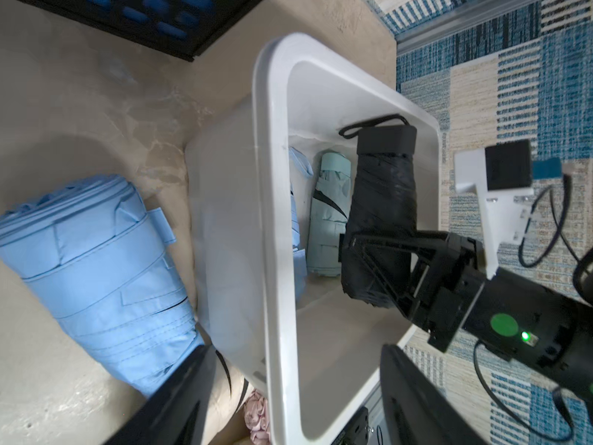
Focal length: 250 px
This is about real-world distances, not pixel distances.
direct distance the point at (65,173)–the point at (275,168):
16 cm
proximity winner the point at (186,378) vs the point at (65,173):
the point at (186,378)
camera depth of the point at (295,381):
12 cm
